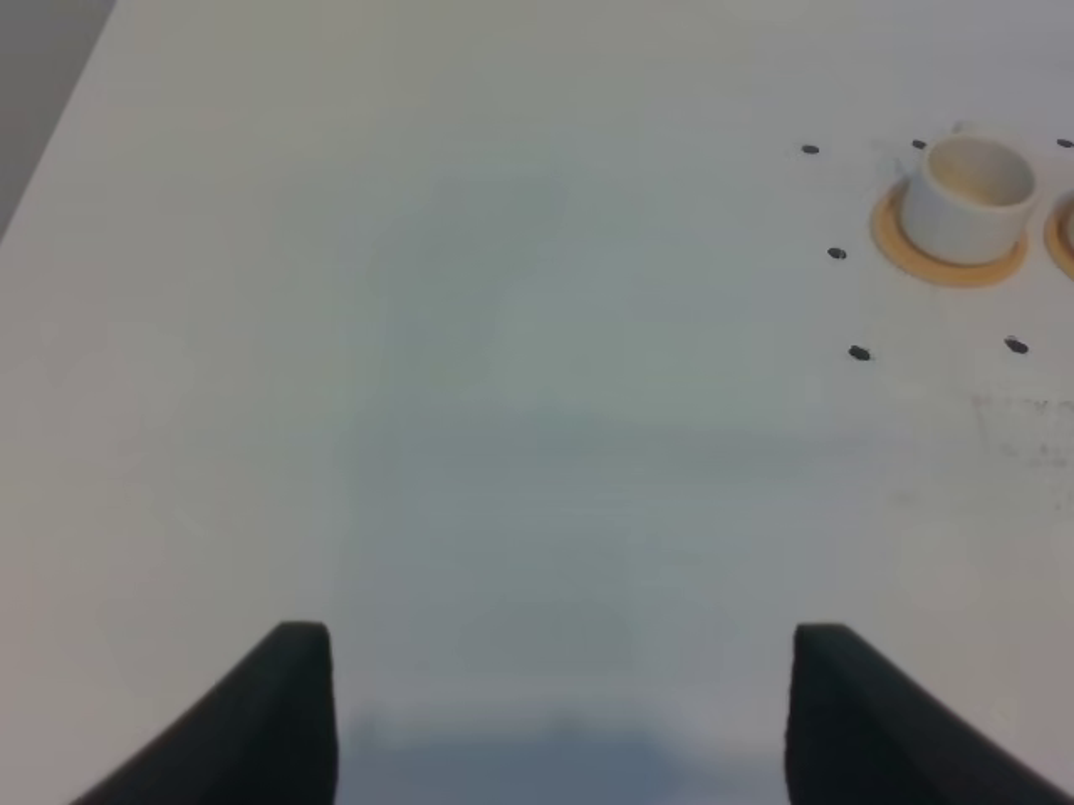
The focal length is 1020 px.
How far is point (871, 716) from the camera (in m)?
0.097
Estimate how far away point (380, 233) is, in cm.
45.6
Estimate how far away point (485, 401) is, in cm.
39.7
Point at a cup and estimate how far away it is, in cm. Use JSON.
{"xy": [970, 197], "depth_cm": 44.2}
